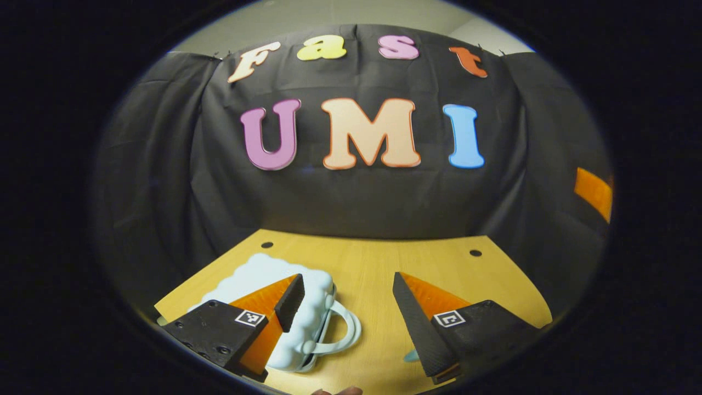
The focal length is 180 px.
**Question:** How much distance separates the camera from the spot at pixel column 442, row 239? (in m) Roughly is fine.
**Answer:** 0.66 m

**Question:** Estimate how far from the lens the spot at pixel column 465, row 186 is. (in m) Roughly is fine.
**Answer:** 0.57 m

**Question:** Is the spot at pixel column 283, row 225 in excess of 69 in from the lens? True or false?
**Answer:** False

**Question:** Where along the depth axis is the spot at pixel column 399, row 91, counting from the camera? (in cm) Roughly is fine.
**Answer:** 51 cm

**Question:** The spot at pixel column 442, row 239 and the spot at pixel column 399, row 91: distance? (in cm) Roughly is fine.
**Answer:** 69 cm

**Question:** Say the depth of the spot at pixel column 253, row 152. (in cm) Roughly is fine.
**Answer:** 63 cm

